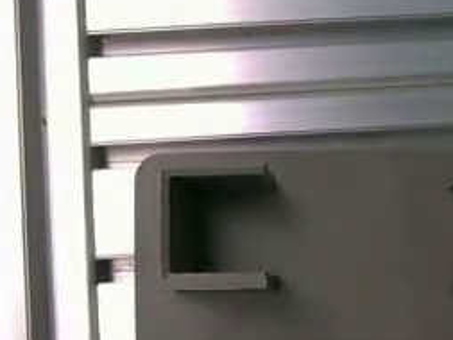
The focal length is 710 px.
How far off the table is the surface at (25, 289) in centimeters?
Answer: 0
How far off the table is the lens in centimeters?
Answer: 25
